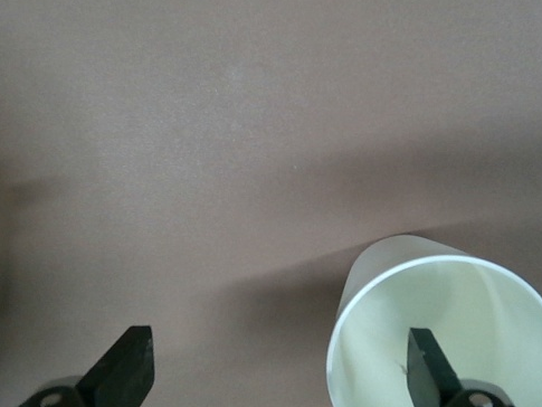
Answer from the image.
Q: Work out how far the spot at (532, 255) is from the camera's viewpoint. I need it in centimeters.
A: 20.9 centimeters.
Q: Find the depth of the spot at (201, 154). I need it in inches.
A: 8.8 inches.
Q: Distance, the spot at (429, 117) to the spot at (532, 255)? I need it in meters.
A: 0.087 meters.
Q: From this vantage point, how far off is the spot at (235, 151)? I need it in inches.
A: 8.7 inches.
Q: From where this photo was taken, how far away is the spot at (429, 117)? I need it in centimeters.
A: 20.7 centimeters.
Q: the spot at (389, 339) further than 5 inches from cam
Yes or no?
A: Yes.
